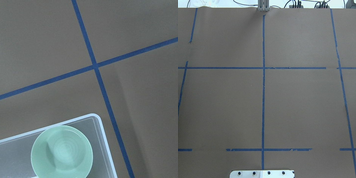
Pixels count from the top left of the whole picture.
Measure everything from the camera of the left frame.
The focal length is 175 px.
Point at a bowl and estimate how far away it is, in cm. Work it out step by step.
Pixel: (62, 151)
Opposite edges: (31, 151), (92, 151)
Span in the image = 92 - 31 = 61 px
Physical span ≈ 12.6 cm
Distance from the camera = focal length × physical span / span in the image = 175 × 12.6 / 61 = 36.1 cm
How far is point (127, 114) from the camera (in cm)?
38.6
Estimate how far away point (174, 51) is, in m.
0.393
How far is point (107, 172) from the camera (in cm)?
37.7
